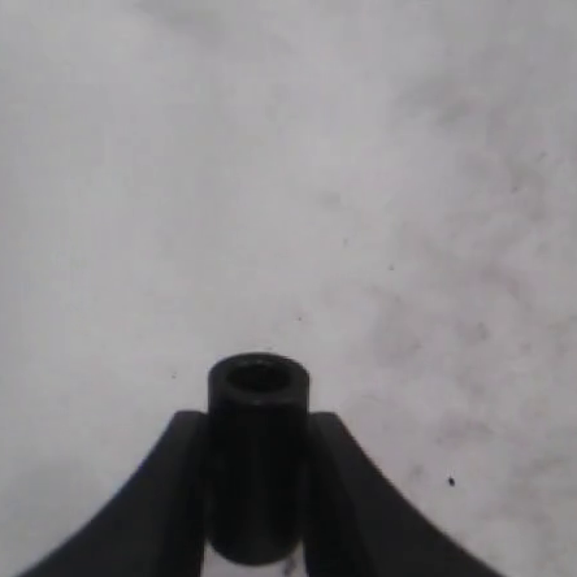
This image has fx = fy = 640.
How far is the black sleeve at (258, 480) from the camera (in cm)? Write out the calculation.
True size: about 3.7 cm
Edge pixels: (258, 352), (258, 565)
Size in pixels = 565 - 352 = 213 px
Depth = focal length * true size / size in pixels = 640 * 3.7 / 213 = 11.1 cm
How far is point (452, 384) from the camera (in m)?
0.182
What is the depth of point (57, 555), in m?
0.071
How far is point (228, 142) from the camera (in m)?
0.184
